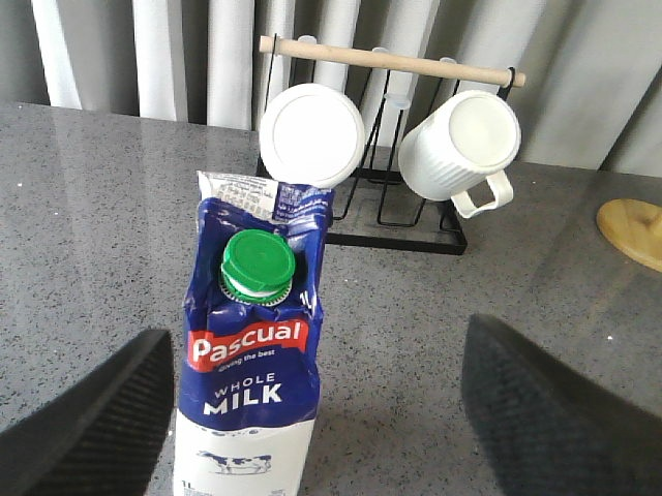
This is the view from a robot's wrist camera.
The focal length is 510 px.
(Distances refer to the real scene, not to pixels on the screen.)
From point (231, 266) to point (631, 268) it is 52.7 cm.
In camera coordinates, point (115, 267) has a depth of 44.6 cm.
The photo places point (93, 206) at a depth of 50.0 cm.
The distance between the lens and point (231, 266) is 20.2 cm.
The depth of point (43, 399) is 34.7 cm.
